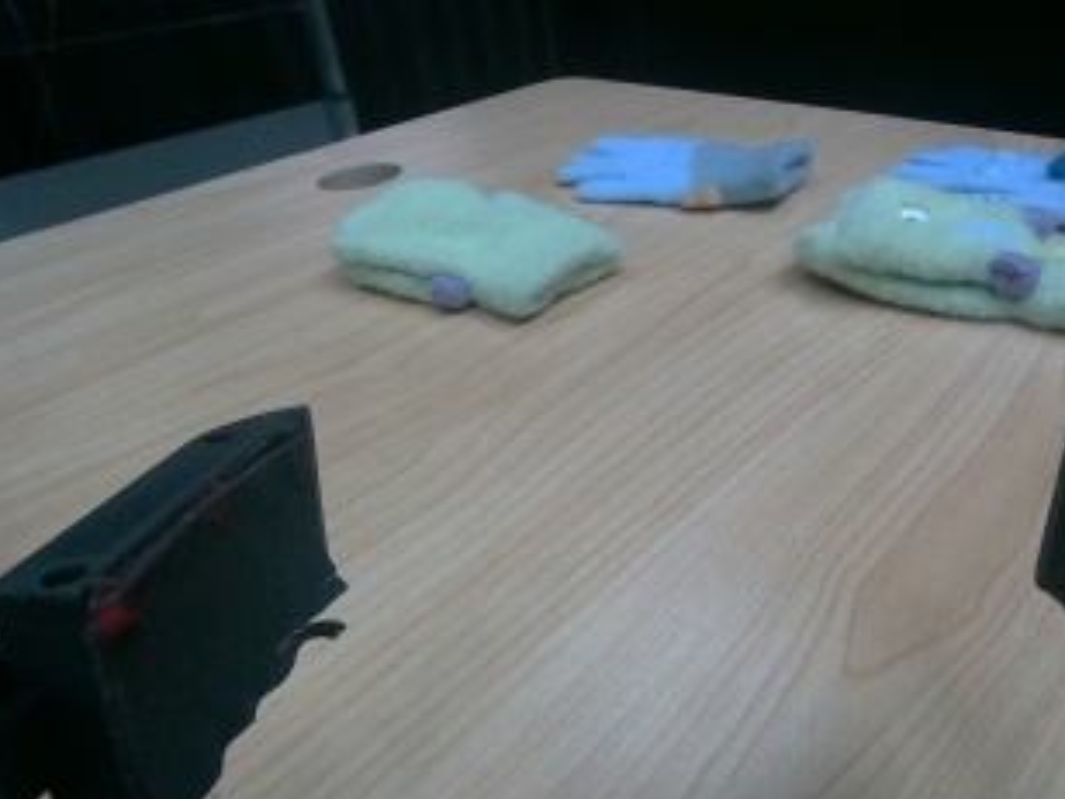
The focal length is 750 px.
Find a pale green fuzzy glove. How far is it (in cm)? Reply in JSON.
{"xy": [447, 247], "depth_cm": 29.7}
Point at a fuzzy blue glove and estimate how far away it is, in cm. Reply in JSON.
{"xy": [696, 174], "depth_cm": 36.7}
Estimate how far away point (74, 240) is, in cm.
39.9
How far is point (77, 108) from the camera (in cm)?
139.4
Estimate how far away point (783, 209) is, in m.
0.351
